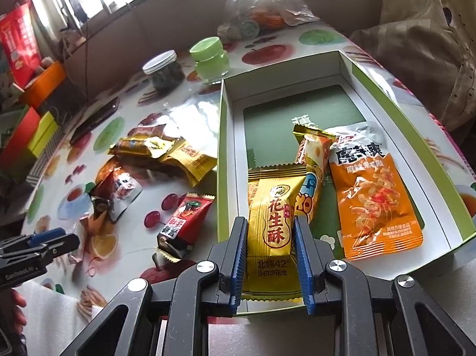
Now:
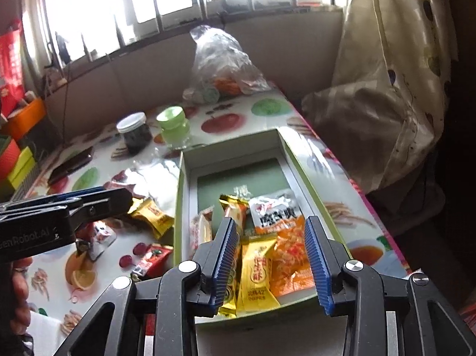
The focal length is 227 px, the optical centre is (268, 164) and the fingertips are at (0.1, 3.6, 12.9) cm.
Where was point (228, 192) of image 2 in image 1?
[286, 124]
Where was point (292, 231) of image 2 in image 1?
[379, 172]
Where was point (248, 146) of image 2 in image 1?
[304, 72]
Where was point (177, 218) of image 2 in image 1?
[221, 159]
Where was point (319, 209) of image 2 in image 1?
[411, 144]
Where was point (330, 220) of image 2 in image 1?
[432, 156]
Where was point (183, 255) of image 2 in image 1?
[229, 207]
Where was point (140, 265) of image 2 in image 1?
[170, 223]
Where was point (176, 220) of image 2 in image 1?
[219, 160]
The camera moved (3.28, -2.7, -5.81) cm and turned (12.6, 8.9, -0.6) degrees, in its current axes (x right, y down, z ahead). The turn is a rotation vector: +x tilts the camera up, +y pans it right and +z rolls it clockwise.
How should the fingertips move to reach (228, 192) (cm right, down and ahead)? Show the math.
Match in image 1: (286, 124)
Lens distortion: small
Without the rotation = (286, 124) rotated by (-12.6, -8.9, 0.6) degrees = (251, 174)
Shift in x = 251 - 228 = 23 px
Pixels from centre = 251 - 268 = -17 px
Depth = (focal length × move right - pixels from centre × move ahead) / shift = (227 × 3.28 - (-17) × (-5.81)) / 23 = (744.56 - 98.77) / 23 = 645.79 / 23 = 28.1 cm
Right of the camera = (x - centre x) × depth / focal length = (228 - 268) × 28.1 / 227 = -5.0 cm
Down from the camera = (y - centre y) × depth / focal length = (192 - 164) × 28.1 / 227 = 3.5 cm
From the fingertips = (right, down, depth) - fingertips = (-5.0, 3.5, 28.1) - (0.1, 3.6, 12.9) = (-5.1, -0.1, 15.2) cm
Between the fingers? no
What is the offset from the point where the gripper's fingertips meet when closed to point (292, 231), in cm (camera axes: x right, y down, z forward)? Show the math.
Match in image 1: (379, 172)
Lens distortion: too large to triangulate
Depth ≈ 22.1 cm
Right of the camera ≈ 2.5 cm
Down from the camera ≈ 6.8 cm
From the fingertips = (right, down, depth) - fingertips = (2.5, 6.8, 22.1) - (0.1, 3.6, 12.9) = (2.4, 3.2, 9.2) cm
Between the fingers? no
